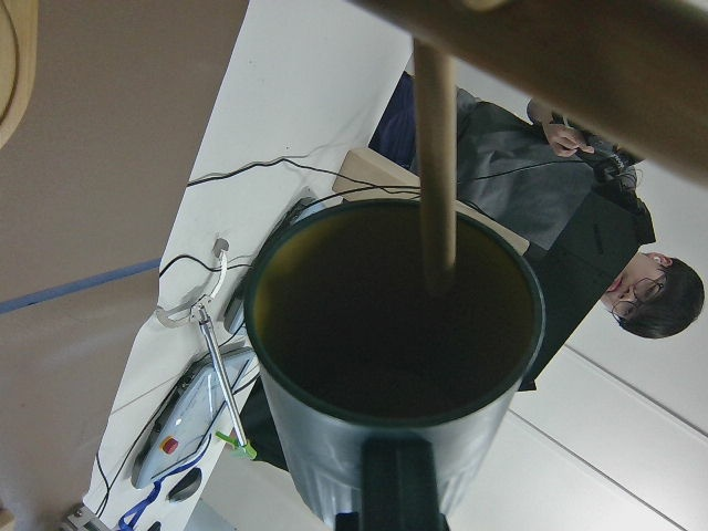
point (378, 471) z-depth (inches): 4
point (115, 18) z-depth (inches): 12
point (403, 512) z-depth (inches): 4
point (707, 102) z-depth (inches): 3
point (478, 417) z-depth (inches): 4
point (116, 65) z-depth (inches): 13
